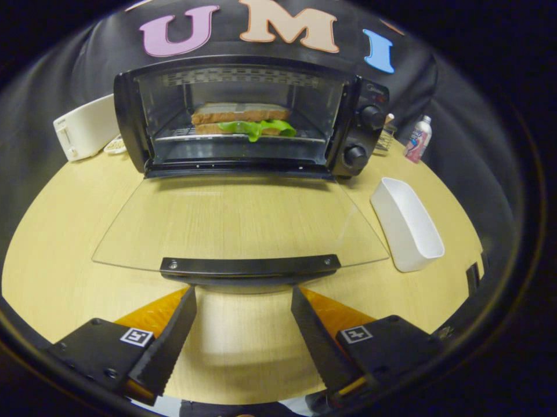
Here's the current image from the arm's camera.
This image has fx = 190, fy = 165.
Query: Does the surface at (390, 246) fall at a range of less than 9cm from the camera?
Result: no
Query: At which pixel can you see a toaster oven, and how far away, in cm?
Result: (248, 119), 19.6cm
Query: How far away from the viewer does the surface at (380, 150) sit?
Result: roughly 43.2cm
